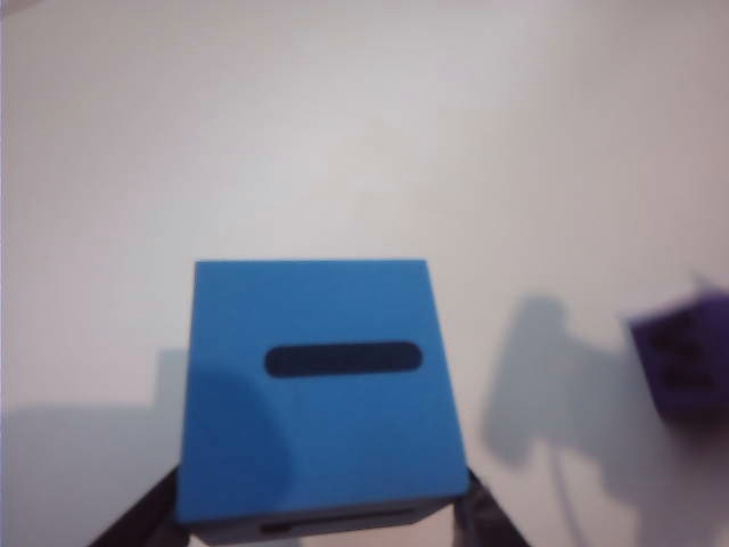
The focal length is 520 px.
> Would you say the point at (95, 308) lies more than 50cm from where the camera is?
no
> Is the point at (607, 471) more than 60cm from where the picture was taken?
no
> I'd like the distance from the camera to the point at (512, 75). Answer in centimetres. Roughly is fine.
33
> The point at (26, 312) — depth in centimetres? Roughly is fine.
22
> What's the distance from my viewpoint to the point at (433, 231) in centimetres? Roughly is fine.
27
